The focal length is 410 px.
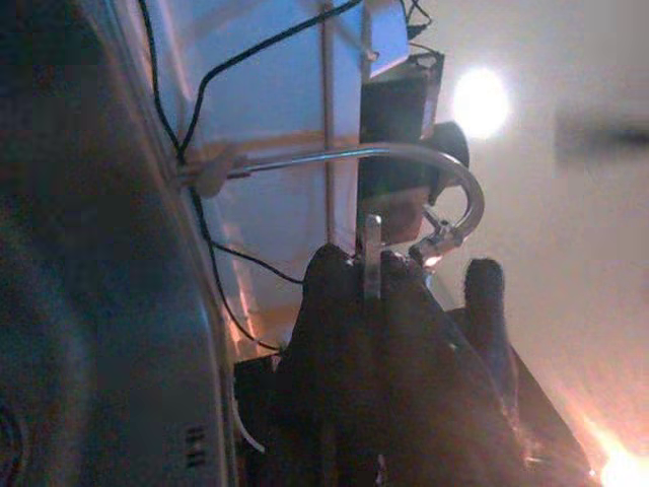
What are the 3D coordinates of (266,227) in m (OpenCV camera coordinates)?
(-0.094, -0.025, 0.633)

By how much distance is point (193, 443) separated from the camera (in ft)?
1.575

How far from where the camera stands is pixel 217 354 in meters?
0.556

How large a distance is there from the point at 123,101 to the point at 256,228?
0.297 meters

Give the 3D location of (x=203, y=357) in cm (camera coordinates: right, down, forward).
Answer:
(-16.4, 15.0, 54.3)

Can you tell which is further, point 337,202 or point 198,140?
point 337,202

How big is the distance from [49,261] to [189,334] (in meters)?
0.186

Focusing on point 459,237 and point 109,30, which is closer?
point 109,30

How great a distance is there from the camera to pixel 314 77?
47.3cm

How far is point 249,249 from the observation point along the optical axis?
657 mm

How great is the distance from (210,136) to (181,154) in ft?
0.154

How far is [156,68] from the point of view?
16.43 inches

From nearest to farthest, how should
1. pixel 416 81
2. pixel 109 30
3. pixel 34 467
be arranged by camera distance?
pixel 109 30, pixel 34 467, pixel 416 81

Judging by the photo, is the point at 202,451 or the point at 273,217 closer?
the point at 202,451

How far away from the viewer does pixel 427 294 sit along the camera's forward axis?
0.077m

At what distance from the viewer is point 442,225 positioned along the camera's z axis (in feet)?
1.396

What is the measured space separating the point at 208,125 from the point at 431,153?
26.3 cm

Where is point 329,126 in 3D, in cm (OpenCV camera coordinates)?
(0.2, -14.9, 52.0)

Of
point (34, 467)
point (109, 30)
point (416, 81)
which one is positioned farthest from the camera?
point (416, 81)

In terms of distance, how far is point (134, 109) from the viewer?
1.211 feet

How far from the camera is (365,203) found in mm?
700

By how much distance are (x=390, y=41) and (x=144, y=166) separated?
29.2 centimetres

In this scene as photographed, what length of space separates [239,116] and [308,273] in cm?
44.3
